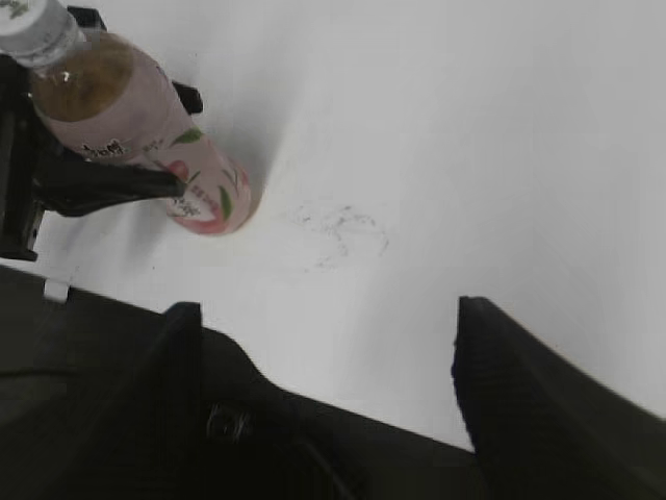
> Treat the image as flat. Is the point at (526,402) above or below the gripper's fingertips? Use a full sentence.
In the image, the point at (526,402) is below the gripper's fingertips.
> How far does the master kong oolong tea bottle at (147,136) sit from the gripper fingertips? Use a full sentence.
From the end effector fingertips to the master kong oolong tea bottle at (147,136) it is 19 cm.
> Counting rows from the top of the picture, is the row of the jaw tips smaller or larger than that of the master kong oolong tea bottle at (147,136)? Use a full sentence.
The row number is larger for the jaw tips.
